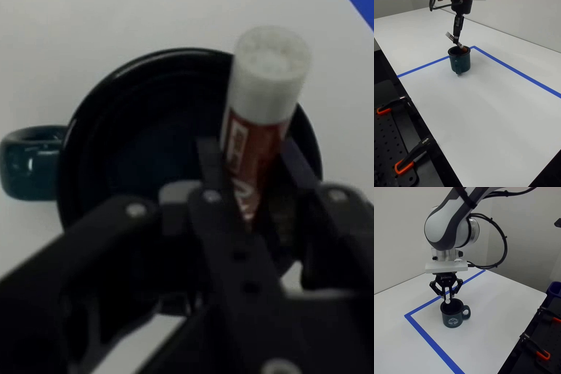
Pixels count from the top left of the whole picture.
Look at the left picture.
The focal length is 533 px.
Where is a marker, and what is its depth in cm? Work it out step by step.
Pixel: (262, 97)
Edges: (225, 111), (286, 132)
Size in pixels = sqrt((286 - 225)^2 + (132 - 111)^2) = 65 px
Actual size: about 1.8 cm
Depth = focal length * actual size / size in pixels = 533 * 1.8 / 65 = 14.8 cm
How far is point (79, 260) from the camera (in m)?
0.10
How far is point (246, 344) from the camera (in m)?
0.07
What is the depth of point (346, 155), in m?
0.30
